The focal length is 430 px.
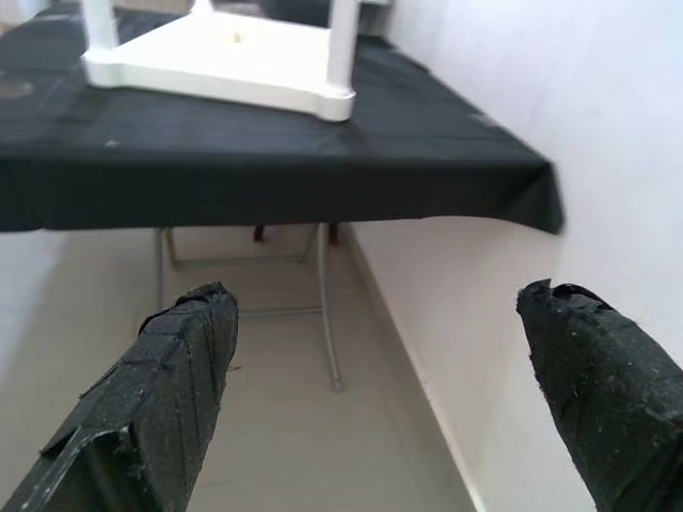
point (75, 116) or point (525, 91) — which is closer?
point (75, 116)

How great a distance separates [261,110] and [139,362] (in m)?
0.581

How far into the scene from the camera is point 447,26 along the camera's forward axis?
34.92 inches

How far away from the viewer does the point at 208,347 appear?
86 millimetres

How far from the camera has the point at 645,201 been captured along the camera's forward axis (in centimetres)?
48.9

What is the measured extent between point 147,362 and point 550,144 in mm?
666

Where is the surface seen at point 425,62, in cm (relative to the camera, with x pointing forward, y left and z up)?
(98.0, -19.1, 42.7)

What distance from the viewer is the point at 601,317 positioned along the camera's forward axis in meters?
0.080

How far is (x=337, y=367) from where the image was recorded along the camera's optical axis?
3.499ft

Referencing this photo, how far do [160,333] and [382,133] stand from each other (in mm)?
557

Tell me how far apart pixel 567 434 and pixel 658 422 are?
0.086 feet

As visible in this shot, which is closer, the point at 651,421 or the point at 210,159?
the point at 651,421

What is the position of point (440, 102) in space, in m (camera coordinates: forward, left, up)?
(0.763, -0.175, 0.261)

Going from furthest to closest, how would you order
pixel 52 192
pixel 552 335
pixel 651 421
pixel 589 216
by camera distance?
pixel 589 216 → pixel 52 192 → pixel 552 335 → pixel 651 421

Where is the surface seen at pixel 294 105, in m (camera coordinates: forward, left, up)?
(0.617, 0.066, 0.208)

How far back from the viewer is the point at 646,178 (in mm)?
488

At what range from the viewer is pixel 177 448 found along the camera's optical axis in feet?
0.239

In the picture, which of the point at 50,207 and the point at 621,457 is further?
the point at 50,207

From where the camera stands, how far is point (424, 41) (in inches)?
38.49

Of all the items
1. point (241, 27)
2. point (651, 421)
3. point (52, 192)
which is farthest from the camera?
point (241, 27)

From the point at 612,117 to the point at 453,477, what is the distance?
0.723 meters

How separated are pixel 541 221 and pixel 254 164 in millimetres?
389

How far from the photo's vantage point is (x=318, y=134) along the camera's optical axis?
1.842 feet
